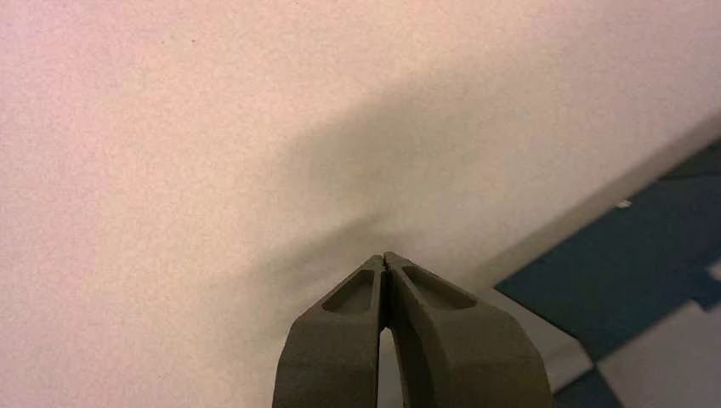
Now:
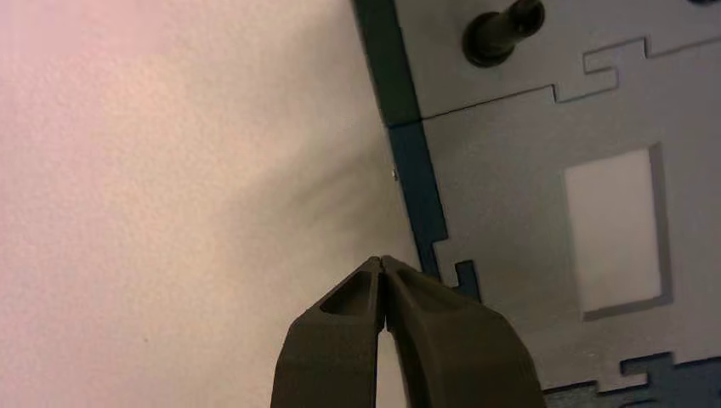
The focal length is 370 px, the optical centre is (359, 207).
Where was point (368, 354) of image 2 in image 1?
on the gripper
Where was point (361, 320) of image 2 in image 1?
on the gripper
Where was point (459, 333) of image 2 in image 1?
on the gripper
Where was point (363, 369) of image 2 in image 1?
on the gripper
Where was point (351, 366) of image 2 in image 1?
on the gripper
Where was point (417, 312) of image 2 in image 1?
on the gripper
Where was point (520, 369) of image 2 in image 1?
on the gripper
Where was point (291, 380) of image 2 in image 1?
on the gripper
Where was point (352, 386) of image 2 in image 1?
on the gripper
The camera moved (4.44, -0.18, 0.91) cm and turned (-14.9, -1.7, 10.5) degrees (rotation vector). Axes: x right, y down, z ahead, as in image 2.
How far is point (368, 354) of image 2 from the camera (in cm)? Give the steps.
In image 1: it moves with the camera, so can't triangulate
Depth ≈ 7.2 cm
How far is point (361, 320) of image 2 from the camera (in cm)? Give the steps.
In image 1: it moves with the camera, so can't triangulate
Depth ≈ 8.6 cm
